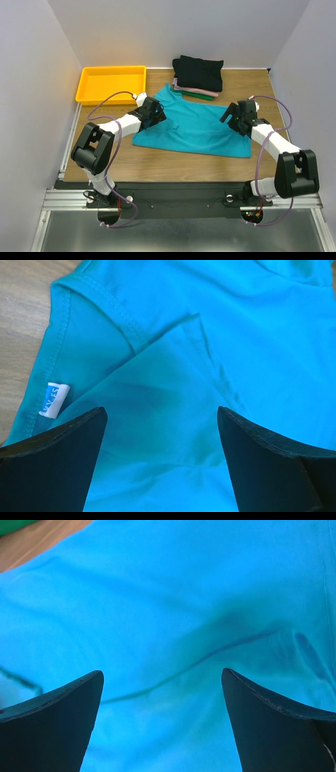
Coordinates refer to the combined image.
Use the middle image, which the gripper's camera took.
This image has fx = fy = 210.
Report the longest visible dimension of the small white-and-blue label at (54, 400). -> It comes to about 2.6 centimetres.
